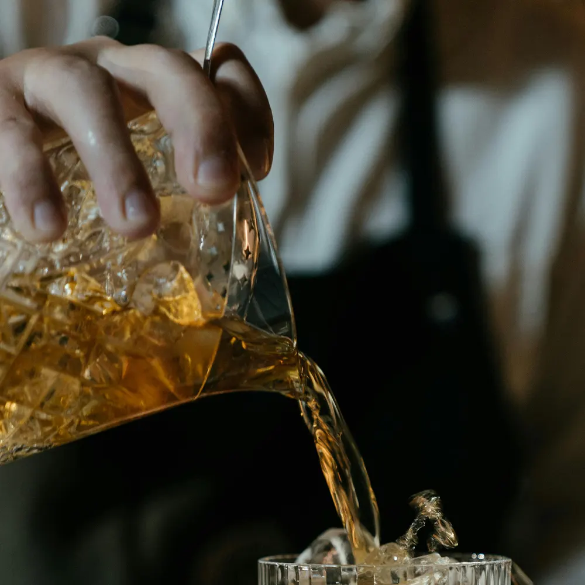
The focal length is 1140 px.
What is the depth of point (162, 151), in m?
0.362
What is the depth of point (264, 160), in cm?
42.9
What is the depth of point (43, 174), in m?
0.341
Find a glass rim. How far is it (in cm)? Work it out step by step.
Pixel: (458, 563)
Opposite edges: (258, 563), (510, 561)
Size in the image = sqrt((510 - 258)**2 + (563 - 561)**2) = 252 px
Actual size ~ 8.5 cm
Depth = focal length * actual size / size in the image = 1140 * 8.5 / 252 = 38.5 cm
